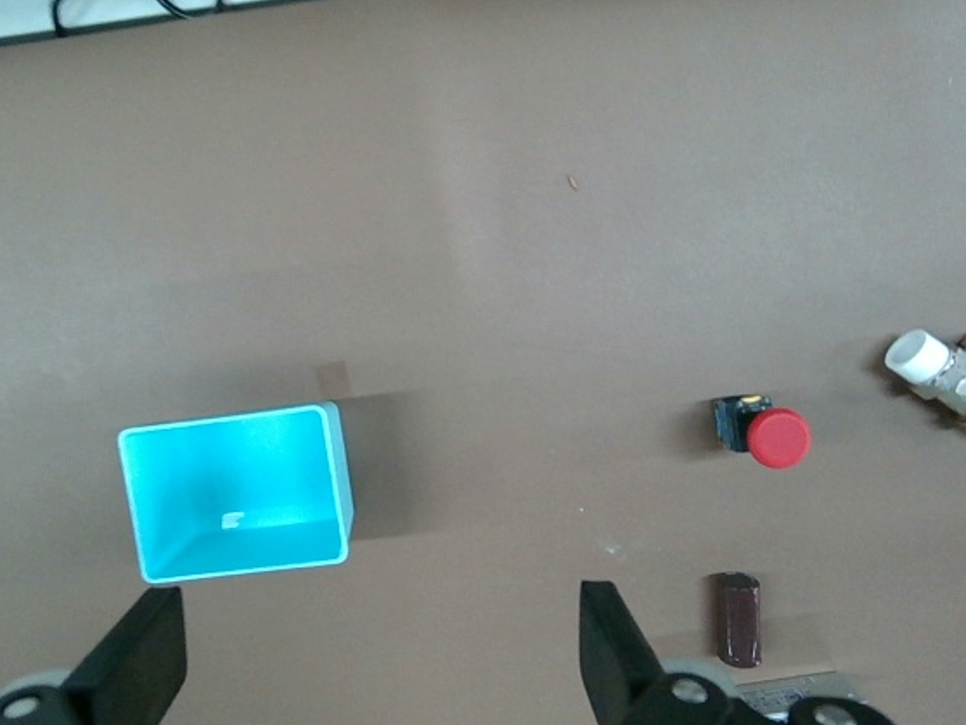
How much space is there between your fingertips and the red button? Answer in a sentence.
I'd put it at 13.6 inches.
